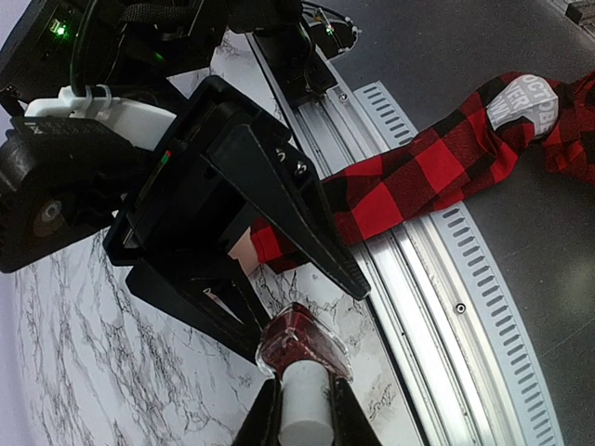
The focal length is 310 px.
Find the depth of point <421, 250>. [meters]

~0.289 meters.

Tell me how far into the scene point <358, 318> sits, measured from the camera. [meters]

~0.287 meters.

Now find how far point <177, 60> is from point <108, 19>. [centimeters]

~6.2 centimeters.

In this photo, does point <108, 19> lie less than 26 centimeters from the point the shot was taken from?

Yep.

